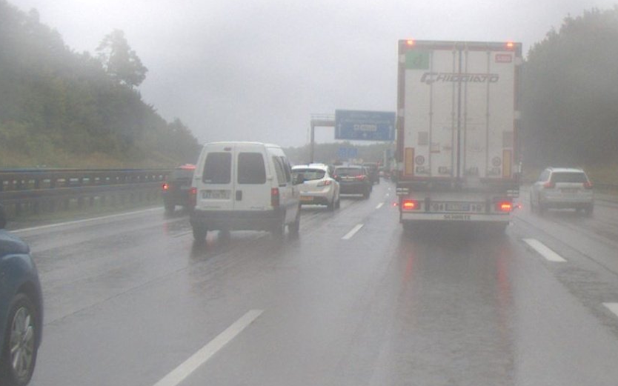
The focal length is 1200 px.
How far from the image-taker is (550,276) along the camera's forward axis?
24.4m

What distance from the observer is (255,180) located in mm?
23286

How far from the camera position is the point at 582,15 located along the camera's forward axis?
24.2 m

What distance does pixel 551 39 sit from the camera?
24.2 m

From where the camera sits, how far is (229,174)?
23.3 m

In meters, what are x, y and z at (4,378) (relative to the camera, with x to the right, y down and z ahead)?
(-1.89, 1.11, 7.90)

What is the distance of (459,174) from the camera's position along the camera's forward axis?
24.7 metres

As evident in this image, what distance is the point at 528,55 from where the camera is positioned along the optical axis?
80.1ft

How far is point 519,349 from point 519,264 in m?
1.68

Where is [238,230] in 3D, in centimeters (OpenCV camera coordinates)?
(-135, 68, 2382)

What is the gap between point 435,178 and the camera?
24766 mm

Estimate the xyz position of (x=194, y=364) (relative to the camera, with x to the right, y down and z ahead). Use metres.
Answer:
(-0.85, 1.24, 9.28)

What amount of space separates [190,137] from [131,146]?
110 cm

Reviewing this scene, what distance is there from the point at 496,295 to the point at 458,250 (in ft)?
3.90

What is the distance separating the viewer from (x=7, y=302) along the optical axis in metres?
8.17
